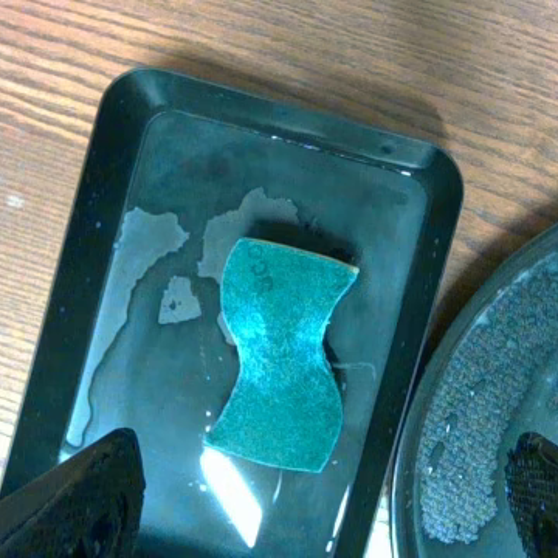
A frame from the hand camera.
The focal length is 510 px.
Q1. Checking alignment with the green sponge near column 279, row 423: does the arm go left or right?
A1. Looks like left.

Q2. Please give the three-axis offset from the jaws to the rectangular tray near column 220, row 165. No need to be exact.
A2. Go 6 centimetres left, 0 centimetres up and 22 centimetres forward.

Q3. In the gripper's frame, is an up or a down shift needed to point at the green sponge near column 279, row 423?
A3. To aim directly at the green sponge near column 279, row 423, the end effector must shift, in its own frame, down.

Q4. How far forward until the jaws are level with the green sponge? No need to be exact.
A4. About 13 centimetres.

